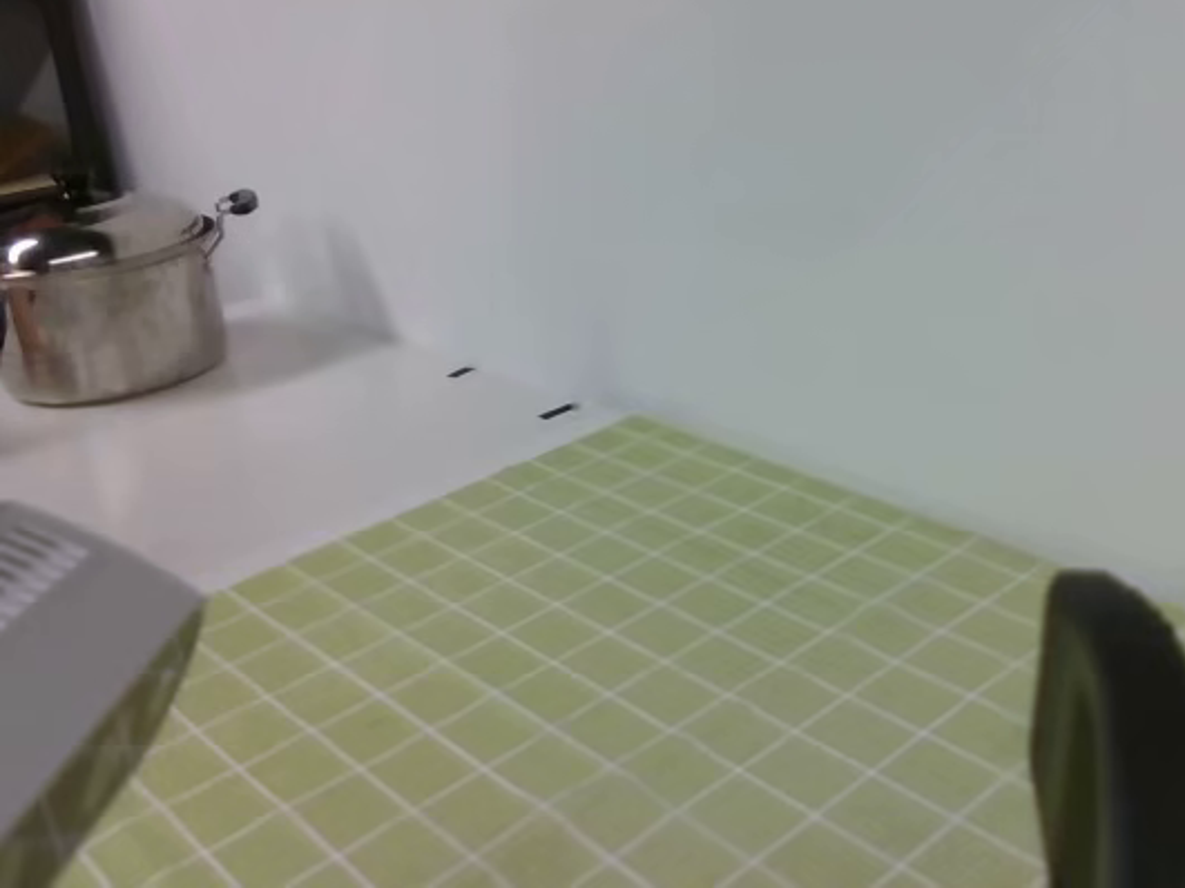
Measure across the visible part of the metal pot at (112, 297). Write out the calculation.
Physical span ~ 18.8 cm
Edges: (125, 197), (133, 394)
Apparent span = sqrt((133 - 125)**2 + (394 - 197)**2) = 197 px
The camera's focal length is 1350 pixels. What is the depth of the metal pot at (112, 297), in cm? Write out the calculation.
Depth = focal length * physical span / apparent span = 1350 * 18.8 / 197 = 128.8 cm
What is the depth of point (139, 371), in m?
1.20
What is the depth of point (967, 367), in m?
0.81
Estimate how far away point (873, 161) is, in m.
0.81
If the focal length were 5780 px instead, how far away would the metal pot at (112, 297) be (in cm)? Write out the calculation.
Depth = focal length * physical span / apparent span = 5780 * 18.8 / 197 = 551.6 cm
